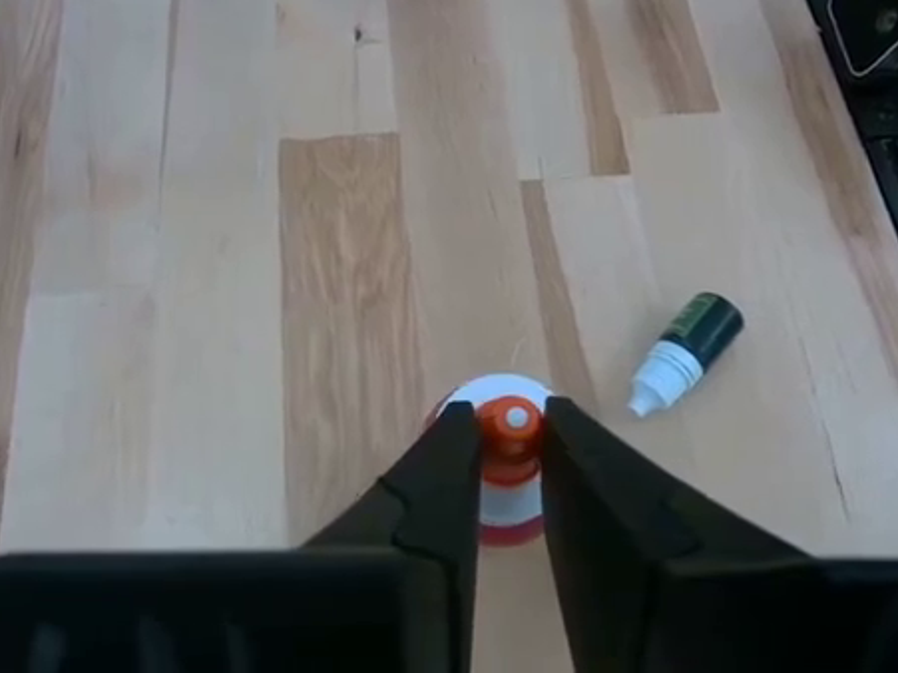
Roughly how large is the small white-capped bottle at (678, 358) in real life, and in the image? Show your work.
Real span ≈ 4.8 cm
Opposite edges: (635, 410), (728, 301)
Span in the image = √((728 − 635)² + (410 − 301)²) = 143 px
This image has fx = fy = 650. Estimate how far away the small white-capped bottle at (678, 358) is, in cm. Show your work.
Depth = focal length × real span ÷ span in the image = 650 × 4.8 ÷ 143 = 21.8 cm
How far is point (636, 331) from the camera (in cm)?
22.7
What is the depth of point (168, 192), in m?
0.237
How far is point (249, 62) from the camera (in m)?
0.259
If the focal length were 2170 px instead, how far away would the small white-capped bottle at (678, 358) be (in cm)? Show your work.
Depth = focal length × real span ÷ span in the image = 2170 × 4.8 ÷ 143 = 72.8 cm
